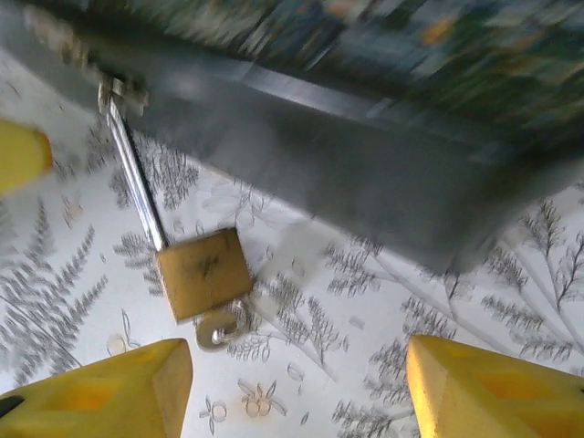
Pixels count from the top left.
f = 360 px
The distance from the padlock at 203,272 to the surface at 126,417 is 0.062 m.
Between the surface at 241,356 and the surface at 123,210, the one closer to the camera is the surface at 241,356.
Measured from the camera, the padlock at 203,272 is 0.120 m away.
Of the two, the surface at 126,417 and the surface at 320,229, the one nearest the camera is the surface at 126,417.
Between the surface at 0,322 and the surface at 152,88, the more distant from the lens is the surface at 0,322.
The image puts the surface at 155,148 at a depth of 0.176 m.
